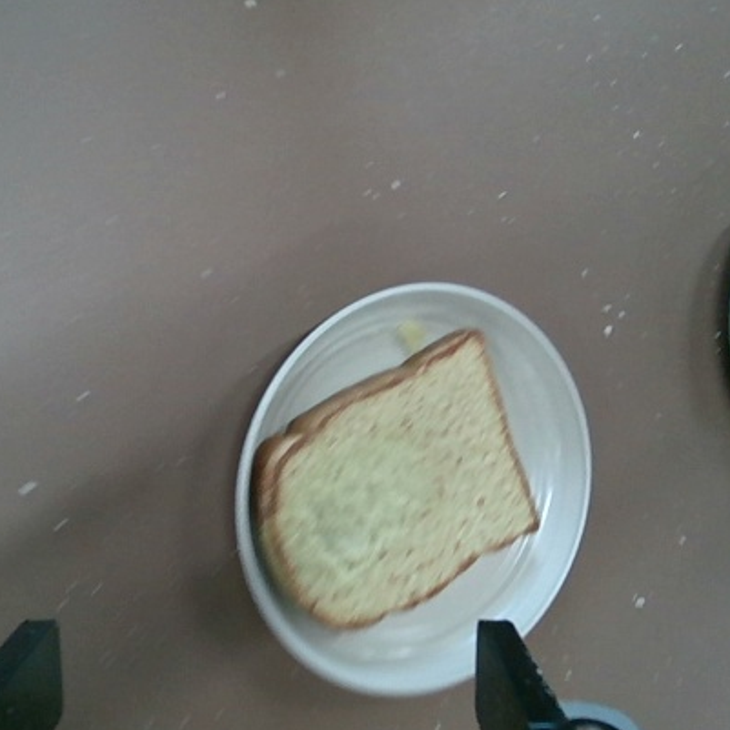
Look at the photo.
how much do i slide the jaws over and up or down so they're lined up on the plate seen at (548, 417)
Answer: 136 mm to the right; 17 mm up
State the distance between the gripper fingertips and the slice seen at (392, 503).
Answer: 179 mm
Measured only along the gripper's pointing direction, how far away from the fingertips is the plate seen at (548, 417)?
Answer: 218 mm
